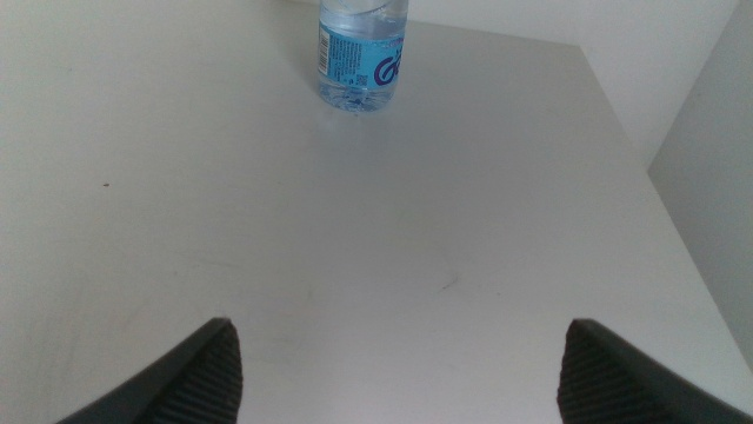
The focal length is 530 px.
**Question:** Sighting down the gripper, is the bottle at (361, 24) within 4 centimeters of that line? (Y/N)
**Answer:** N.

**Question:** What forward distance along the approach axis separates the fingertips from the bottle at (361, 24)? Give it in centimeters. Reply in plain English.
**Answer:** 30.4 centimeters forward.

